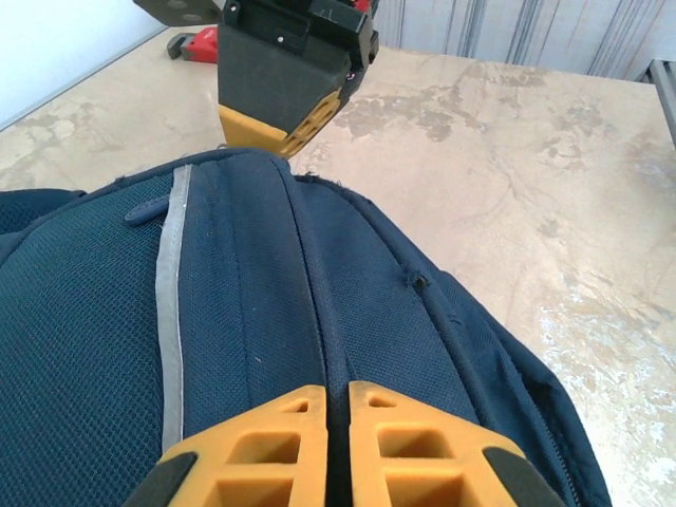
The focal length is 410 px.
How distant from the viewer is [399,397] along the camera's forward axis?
0.081 meters

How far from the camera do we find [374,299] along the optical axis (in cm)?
13.7

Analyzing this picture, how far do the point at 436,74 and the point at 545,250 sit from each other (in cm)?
31.5

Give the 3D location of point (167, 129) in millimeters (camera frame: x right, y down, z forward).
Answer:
(-186, -136, 459)

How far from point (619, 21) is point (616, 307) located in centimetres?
46.6

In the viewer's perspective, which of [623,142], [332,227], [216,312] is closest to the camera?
[216,312]

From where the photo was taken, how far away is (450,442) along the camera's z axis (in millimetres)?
65

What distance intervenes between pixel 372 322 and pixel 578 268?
26.3cm

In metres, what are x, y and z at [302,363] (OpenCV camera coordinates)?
(-0.008, 0.028, 0.103)

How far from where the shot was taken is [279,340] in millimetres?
110

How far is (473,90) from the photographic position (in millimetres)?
512

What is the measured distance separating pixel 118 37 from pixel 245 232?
70.5 cm

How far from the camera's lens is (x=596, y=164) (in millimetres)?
410

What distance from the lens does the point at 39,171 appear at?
41.0 cm

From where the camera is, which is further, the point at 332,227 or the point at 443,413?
the point at 332,227

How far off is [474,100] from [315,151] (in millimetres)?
217

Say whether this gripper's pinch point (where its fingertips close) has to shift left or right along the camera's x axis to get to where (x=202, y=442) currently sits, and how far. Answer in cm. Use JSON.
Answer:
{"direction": "left", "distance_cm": 2.2}

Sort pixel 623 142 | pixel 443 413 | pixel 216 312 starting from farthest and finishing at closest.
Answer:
pixel 623 142 > pixel 216 312 > pixel 443 413

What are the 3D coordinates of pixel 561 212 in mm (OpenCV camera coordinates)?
(202, -34, 363)

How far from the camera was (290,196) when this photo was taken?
0.142 m

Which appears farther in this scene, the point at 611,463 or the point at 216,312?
the point at 611,463

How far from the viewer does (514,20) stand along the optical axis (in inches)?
23.04

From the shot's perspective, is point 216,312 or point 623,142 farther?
point 623,142

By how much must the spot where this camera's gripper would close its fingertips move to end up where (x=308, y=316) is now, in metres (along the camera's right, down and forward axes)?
(-0.007, -0.017, 0.015)

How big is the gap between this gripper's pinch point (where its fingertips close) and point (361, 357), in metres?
0.027

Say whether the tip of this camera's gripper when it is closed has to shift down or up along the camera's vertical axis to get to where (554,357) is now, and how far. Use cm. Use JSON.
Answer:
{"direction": "down", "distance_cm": 3.6}

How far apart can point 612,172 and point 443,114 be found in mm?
183
